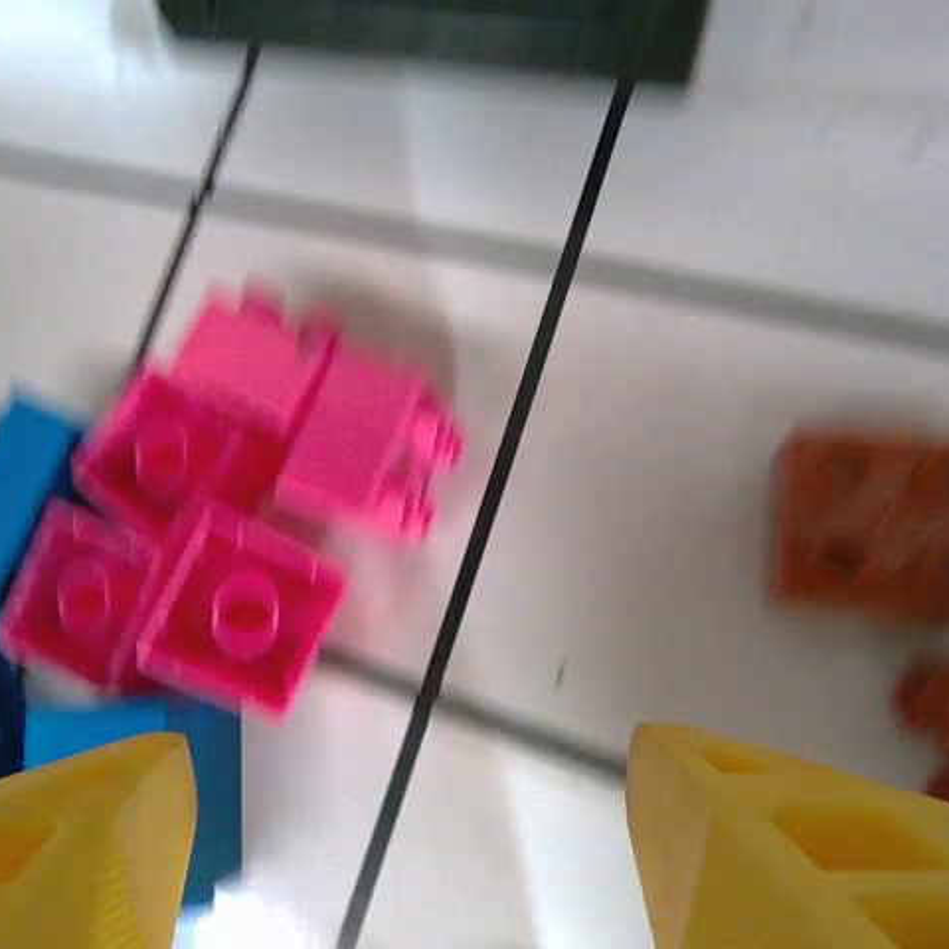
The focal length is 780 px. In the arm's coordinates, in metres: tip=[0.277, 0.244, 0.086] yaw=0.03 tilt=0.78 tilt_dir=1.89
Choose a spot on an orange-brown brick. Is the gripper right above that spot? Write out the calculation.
Orange-brown brick: at (882, 518)
Spot straight below the gripper: (500, 741)
Gap right in the image ≈ 0.069 m
Gap up in the image ≈ 0.036 m
Image right, in the arm's axes = (cos(yaw), sin(yaw)) = (cos(0.03), sin(0.03)) = (1.000, 0.030)
Image up, in the arm's axes = (-sin(yaw), cos(yaw)) = (-0.030, 1.000)
Move = gap right × image right + gap up × image up = 0.069 × (1.000, 0.030) + 0.036 × (-0.030, 1.000) = (0.068, 0.038) m
Target = tip + move = (0.277, 0.244) + (0.068, 0.038) = (0.345, 0.282) m
Distance to move = √(0.068² + 0.038²) = 0.078 m
Lined up (within 0.02 m)? 0.078 ≥ 0.02, so no
